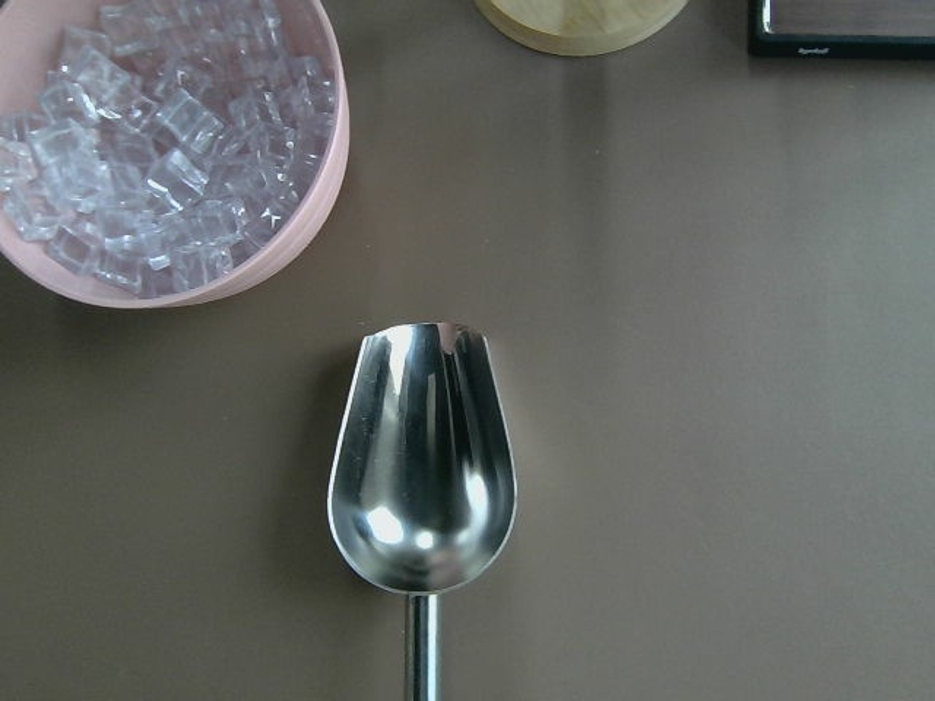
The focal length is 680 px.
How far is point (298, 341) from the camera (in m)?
0.403
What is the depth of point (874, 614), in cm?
35.1
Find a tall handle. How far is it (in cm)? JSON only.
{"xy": [424, 614], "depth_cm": 33.2}
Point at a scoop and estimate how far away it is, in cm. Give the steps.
Pixel: (424, 482)
Edge pixels: (329, 511), (514, 511)
Apparent span = 514 - 329 = 185 px
True span ≈ 9.4 cm
Depth = focal length × true span / apparent span = 680 × 9.4 / 185 = 34.6 cm
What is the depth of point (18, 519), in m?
0.409
